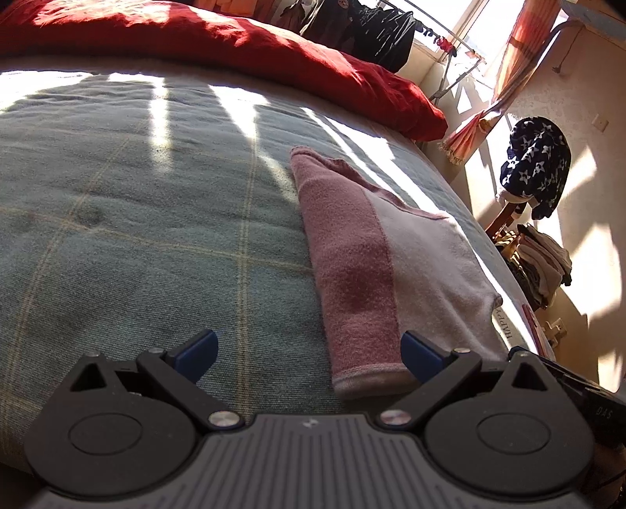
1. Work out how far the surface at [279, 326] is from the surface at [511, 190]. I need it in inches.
~44.8 inches
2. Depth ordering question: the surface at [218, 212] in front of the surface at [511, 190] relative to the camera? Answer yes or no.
yes
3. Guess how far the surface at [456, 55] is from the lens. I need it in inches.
~72.7 inches
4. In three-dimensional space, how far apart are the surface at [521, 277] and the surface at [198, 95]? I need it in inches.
~46.4 inches
